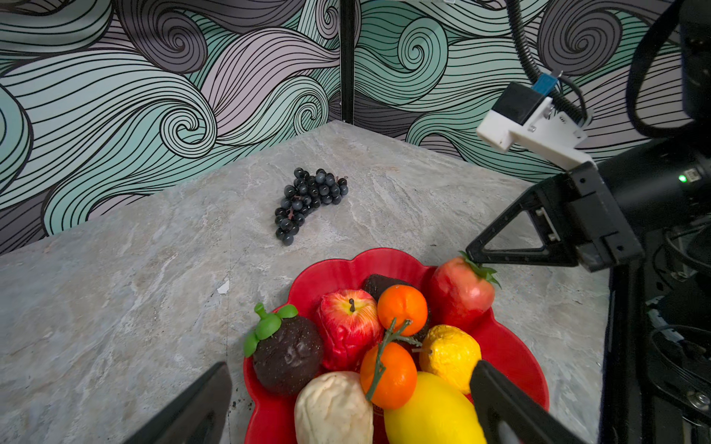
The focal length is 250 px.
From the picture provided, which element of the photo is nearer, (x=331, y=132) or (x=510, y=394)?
(x=510, y=394)

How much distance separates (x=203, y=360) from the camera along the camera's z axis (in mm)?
268

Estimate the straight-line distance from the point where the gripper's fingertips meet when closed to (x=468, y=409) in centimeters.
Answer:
14.9

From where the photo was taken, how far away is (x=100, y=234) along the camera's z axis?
0.41 m

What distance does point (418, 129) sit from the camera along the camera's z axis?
720mm

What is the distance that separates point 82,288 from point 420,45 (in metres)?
0.79

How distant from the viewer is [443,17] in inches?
22.17

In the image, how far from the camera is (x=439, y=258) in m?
0.38

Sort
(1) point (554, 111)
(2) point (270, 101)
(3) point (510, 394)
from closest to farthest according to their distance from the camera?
(3) point (510, 394) → (1) point (554, 111) → (2) point (270, 101)

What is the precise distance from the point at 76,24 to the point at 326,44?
1.682 ft

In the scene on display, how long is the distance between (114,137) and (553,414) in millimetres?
725

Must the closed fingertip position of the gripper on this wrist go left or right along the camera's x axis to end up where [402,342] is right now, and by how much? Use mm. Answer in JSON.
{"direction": "right", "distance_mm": 47}

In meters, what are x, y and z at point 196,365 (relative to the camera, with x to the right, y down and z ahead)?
(-0.163, 0.136, 0.265)

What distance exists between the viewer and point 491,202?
1.564ft

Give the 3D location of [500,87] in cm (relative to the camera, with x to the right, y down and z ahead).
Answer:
(33.6, -29.4, 55.6)

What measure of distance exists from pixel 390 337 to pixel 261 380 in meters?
0.10

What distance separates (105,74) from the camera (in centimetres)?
41.3

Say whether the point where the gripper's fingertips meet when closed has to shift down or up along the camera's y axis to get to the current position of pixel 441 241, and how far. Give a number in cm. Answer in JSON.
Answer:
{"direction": "up", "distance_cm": 3.0}

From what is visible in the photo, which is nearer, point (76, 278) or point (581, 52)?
point (76, 278)

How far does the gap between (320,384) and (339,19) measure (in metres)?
0.83

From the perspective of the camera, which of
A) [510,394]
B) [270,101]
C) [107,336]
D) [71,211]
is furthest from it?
[270,101]

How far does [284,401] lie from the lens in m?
0.21

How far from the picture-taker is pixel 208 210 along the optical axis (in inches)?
18.06

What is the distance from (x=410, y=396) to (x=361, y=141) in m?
0.60

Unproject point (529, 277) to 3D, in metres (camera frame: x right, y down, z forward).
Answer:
(0.251, 0.064, 0.349)

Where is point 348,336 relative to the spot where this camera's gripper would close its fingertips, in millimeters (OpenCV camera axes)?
(-1, 37, 124)
